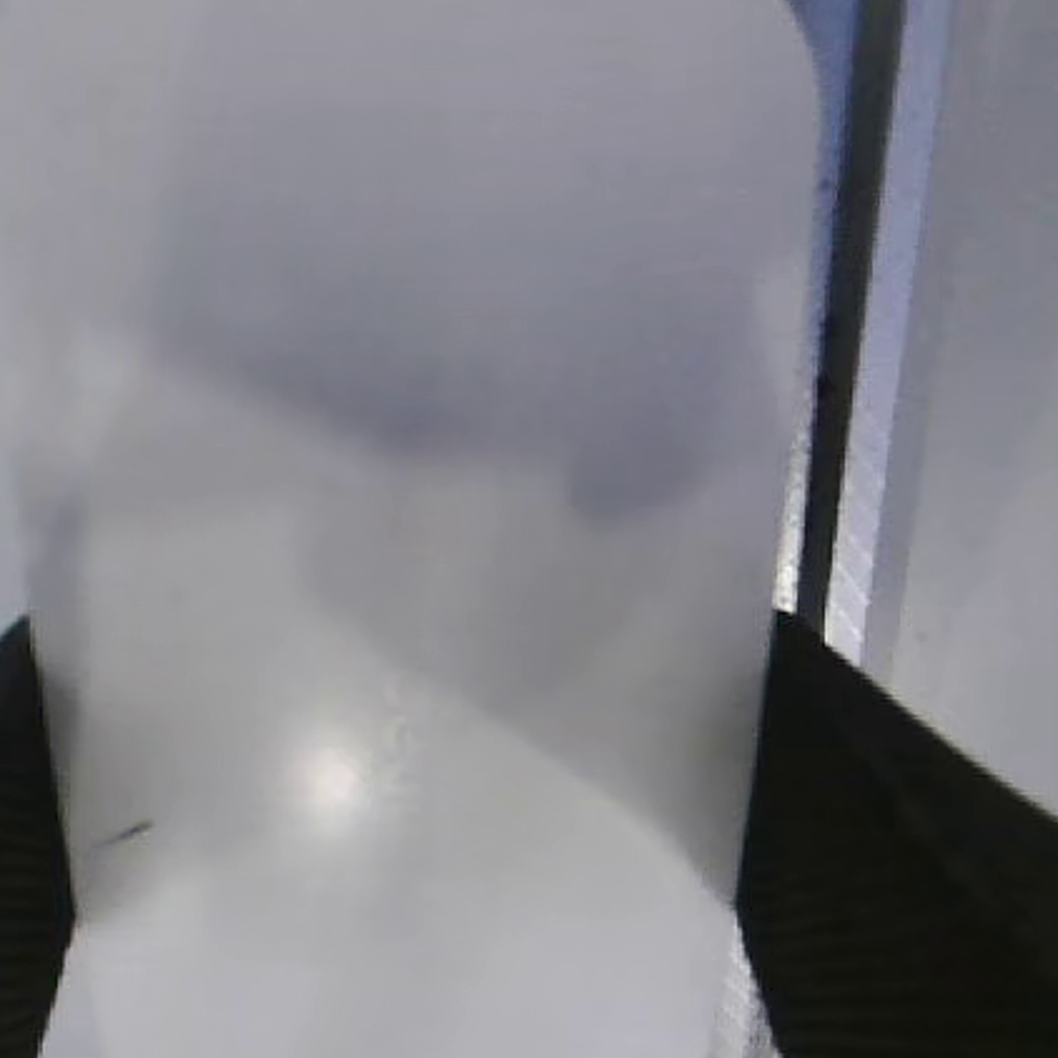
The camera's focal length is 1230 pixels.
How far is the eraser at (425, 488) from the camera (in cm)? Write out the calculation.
Physical size ~ 6.2 cm
Edges: (18, 488), (788, 488)
Size in the image = 788 - 18 = 770 px
Depth = focal length * physical size / size in the image = 1230 * 6.2 / 770 = 9.9 cm
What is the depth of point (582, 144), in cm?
8.9
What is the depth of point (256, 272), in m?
0.092
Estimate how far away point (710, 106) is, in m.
0.089
